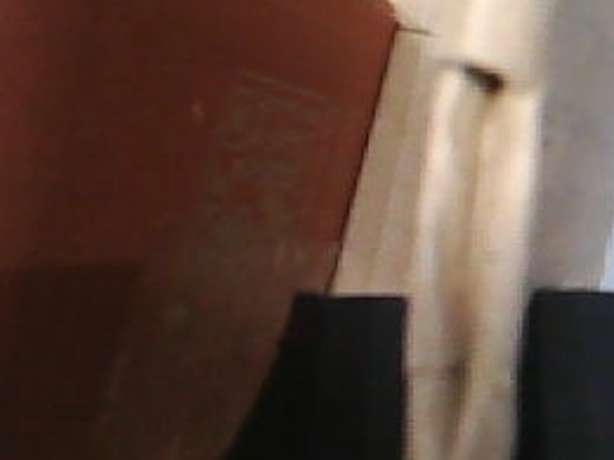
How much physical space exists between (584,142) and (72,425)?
0.290 feet

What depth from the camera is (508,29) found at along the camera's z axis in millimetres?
92

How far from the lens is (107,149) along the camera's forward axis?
0.552 ft

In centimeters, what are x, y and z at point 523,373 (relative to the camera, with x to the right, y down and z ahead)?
(1.7, 1.2, 9.5)

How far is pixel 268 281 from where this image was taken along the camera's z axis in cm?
23.4

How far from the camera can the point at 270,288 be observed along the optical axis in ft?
0.77

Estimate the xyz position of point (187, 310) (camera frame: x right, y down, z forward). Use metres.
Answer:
(-0.020, 0.013, 0.209)

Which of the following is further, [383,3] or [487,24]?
[383,3]

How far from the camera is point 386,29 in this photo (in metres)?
0.26

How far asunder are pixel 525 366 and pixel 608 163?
10.8 centimetres

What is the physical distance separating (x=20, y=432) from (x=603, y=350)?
9.9 cm

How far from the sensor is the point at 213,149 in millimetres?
198

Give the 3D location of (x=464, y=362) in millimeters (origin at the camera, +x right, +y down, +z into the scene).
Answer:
(12, 10, 93)

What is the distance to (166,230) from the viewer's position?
19.2cm

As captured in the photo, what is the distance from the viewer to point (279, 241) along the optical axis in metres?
0.23

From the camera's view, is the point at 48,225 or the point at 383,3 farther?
the point at 383,3

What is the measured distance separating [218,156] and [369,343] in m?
0.10

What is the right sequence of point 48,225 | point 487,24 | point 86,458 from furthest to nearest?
1. point 86,458
2. point 48,225
3. point 487,24

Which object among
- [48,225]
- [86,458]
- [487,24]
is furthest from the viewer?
[86,458]

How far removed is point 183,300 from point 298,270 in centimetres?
4.6

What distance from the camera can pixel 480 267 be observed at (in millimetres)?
94

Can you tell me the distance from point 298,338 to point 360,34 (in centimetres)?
14.6

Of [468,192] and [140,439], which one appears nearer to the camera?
[468,192]
